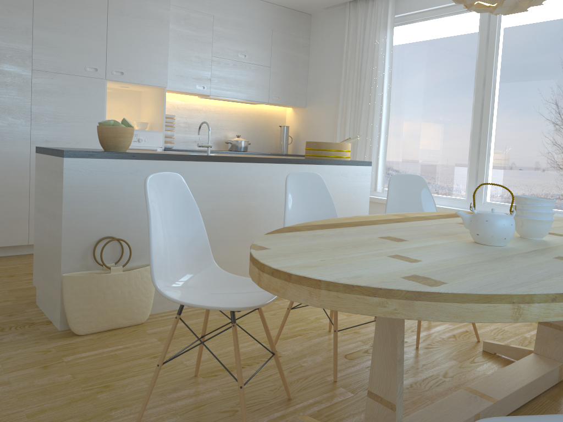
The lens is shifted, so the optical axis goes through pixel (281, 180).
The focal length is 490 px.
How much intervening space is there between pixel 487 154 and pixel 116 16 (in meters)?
3.57

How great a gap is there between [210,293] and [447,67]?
373 centimetres

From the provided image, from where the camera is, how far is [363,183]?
3967 millimetres

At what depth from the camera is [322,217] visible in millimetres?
2649

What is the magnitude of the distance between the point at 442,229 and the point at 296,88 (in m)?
4.31

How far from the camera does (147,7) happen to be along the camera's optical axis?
4549 mm

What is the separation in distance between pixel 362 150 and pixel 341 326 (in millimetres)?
2765

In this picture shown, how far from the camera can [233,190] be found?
3.17 metres

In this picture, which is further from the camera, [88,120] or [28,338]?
[88,120]

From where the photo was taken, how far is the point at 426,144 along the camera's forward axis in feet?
16.1

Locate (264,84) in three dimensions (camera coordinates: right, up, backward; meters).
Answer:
(-0.20, 1.13, -5.72)

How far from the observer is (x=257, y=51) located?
5.61 metres

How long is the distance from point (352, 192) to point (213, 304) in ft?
7.74

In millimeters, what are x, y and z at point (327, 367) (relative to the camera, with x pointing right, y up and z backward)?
(216, -883, -2289)

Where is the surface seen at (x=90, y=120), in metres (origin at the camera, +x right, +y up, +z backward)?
(-1.69, 0.53, -4.31)

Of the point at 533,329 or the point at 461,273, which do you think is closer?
the point at 461,273

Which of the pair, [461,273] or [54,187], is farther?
[54,187]

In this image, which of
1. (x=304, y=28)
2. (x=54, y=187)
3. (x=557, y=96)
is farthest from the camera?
(x=304, y=28)

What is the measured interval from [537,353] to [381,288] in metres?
1.74

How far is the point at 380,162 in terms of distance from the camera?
5138 millimetres

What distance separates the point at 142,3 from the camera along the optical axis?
4512 mm

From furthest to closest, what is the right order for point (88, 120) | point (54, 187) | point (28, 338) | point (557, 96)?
point (88, 120) > point (557, 96) > point (54, 187) > point (28, 338)

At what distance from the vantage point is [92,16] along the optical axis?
4.24 meters
